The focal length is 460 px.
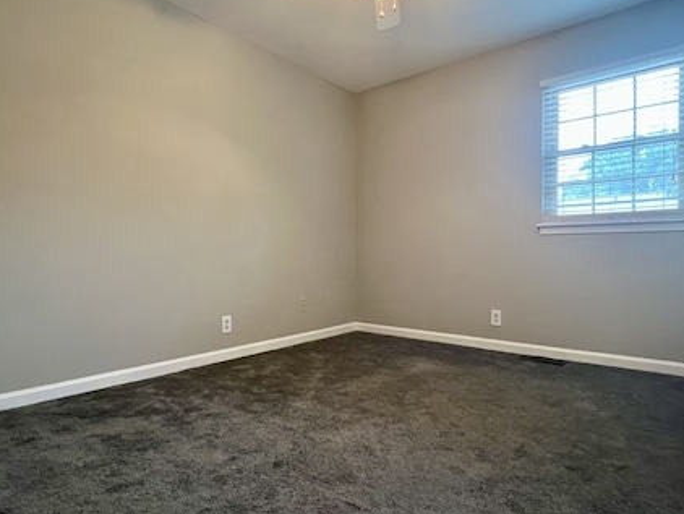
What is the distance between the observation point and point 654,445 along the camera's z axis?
72.7 inches

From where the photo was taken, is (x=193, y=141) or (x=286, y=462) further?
(x=193, y=141)

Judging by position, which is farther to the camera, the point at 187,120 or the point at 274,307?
the point at 274,307

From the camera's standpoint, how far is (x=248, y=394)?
264cm

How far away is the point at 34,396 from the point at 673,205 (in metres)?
3.97

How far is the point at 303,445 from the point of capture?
1.96 meters

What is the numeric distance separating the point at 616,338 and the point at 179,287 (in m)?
3.02

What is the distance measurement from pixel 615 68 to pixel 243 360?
3324 millimetres

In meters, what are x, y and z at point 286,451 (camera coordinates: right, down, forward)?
(-0.23, 0.81, 1.90)

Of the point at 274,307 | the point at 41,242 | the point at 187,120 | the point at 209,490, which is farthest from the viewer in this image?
the point at 274,307

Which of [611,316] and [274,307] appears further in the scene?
[274,307]

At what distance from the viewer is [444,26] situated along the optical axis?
3239 millimetres

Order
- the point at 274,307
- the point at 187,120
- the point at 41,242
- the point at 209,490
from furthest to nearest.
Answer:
the point at 274,307 → the point at 187,120 → the point at 41,242 → the point at 209,490

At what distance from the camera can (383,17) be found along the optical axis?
2.46m

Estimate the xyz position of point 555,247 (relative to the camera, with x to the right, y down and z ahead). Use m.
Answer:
(1.58, -0.07, 3.31)

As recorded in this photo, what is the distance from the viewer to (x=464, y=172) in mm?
3806

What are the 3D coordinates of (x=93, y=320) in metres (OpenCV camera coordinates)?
(-1.49, 0.38, 2.79)

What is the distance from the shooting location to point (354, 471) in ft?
5.61

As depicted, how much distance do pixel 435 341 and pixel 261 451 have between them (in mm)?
2382

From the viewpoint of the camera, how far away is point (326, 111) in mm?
4299

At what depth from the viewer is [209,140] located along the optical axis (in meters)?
3.37

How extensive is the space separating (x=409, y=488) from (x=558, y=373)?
1.76m

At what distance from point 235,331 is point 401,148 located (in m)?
2.22
